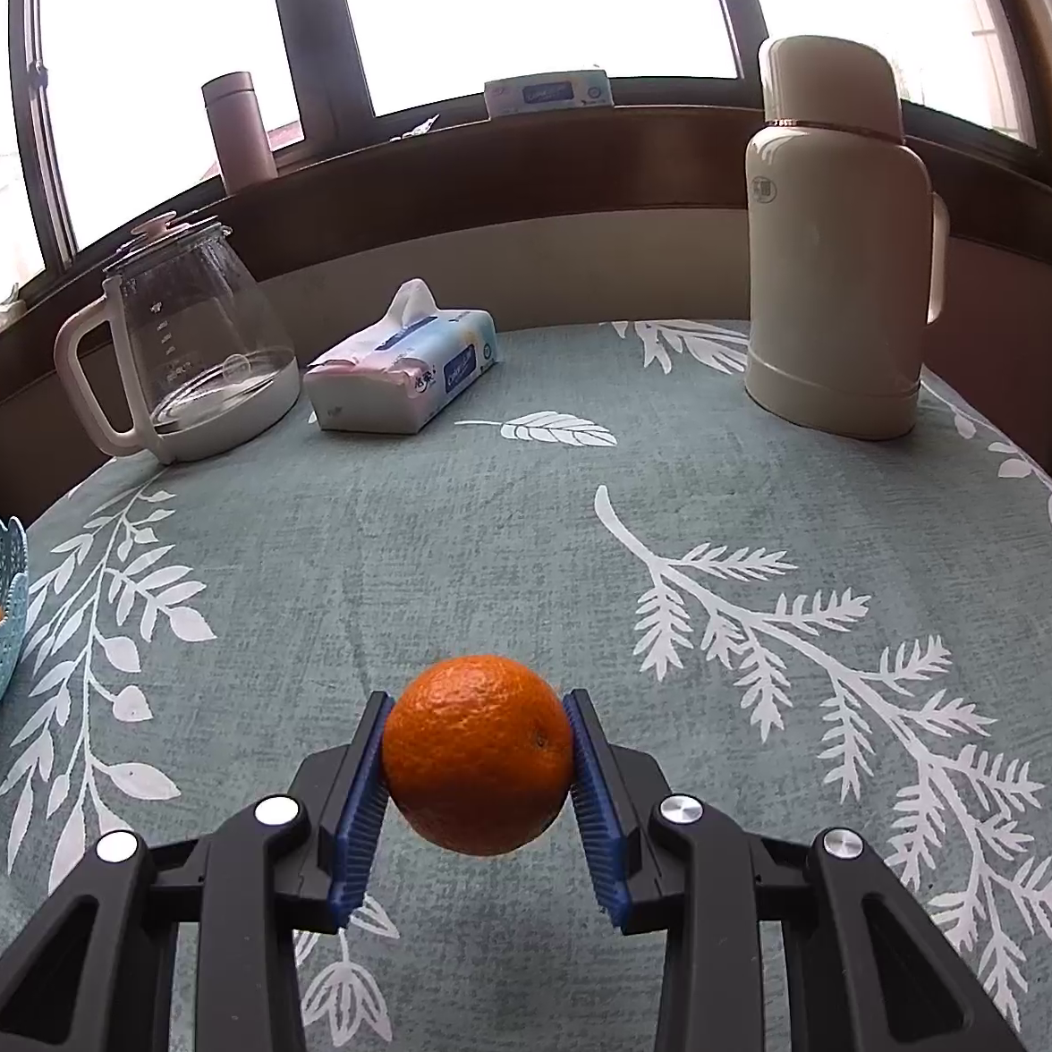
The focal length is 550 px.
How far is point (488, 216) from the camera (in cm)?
48.0
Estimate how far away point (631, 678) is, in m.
0.17
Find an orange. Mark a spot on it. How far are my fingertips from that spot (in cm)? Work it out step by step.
Where the fingertips would meet: at (484, 717), depth ≈ 12.9 cm
Orange: at (477, 755), depth ≈ 9.0 cm
Forward = object depth − fingertip depth = 9.0 − 12.9 = -3.9 cm
Right of the fingertips ≈ -0.2 cm
Down from the fingertips ≈ -0.4 cm
Distance = √(forward² + right² + down²) = √((-3.9)² + (-0.2)² + (-0.4)²) = 3.9 cm
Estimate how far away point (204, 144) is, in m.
0.56
